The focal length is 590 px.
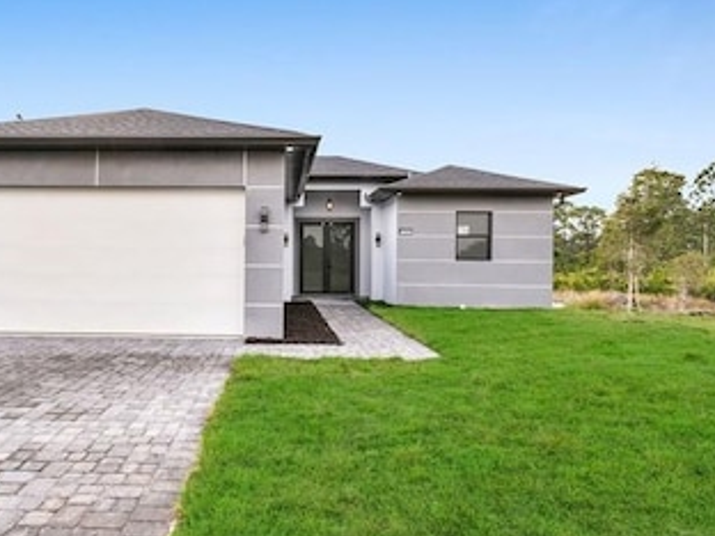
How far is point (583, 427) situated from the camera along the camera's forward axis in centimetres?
486

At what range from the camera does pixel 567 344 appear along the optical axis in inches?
358

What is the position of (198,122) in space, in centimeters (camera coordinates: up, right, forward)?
(252, -280, 976)

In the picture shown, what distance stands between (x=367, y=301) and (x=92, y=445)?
39.6 ft

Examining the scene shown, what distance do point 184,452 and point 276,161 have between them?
5.72 m

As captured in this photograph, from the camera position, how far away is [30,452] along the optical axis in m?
3.79

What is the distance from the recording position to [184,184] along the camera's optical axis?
8698 millimetres

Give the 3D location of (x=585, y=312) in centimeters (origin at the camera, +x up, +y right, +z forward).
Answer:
(-98, 492, 1432)

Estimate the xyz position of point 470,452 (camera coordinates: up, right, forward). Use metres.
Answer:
(-1.22, 0.70, 4.10)

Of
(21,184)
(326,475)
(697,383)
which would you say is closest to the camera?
(326,475)

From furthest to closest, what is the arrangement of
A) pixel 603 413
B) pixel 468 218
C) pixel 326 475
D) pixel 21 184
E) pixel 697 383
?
pixel 468 218 → pixel 21 184 → pixel 697 383 → pixel 603 413 → pixel 326 475

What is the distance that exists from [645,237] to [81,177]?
64.2ft

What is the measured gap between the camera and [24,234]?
8.51 m

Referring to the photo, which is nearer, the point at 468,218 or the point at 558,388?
the point at 558,388

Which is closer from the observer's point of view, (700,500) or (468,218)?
(700,500)

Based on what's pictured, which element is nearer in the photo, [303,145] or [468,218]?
[303,145]

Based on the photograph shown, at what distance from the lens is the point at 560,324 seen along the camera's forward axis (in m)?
11.7

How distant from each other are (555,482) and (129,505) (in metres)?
2.44

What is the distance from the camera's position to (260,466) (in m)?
3.65

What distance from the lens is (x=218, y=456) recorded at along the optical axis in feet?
12.4

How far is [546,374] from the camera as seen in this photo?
22.3 ft

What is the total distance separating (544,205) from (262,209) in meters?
8.39

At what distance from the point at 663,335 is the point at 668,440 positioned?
6.33 meters
